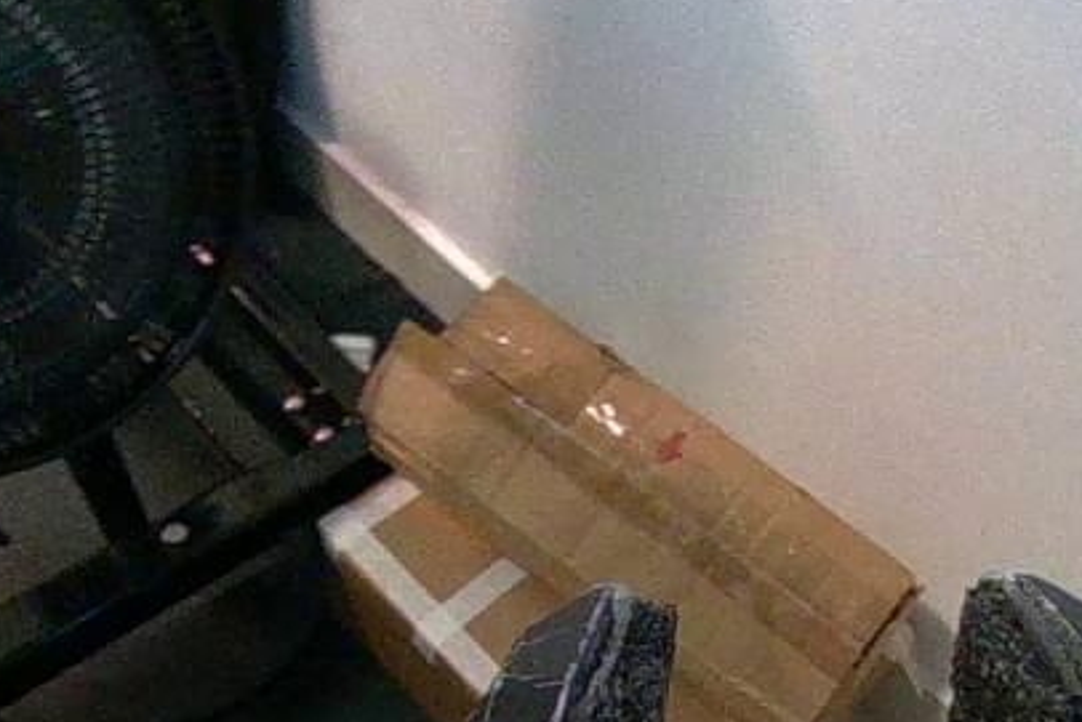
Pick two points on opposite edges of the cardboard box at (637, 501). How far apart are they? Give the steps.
True size ≈ 15.5 cm
Edge pixels: (570, 592), (701, 417)
Size in the image = √((701 - 570)² + (592 - 417)²) = 219 px
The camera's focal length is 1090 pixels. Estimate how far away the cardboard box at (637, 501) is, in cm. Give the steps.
Depth = focal length · true size / size in the image = 1090 · 15.5 / 219 = 77.1 cm
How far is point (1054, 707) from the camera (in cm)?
8.4
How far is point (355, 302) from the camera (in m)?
0.919
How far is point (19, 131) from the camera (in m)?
0.536
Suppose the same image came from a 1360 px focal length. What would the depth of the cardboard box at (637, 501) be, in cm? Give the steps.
Depth = focal length · true size / size in the image = 1360 · 15.5 / 219 = 96.3 cm
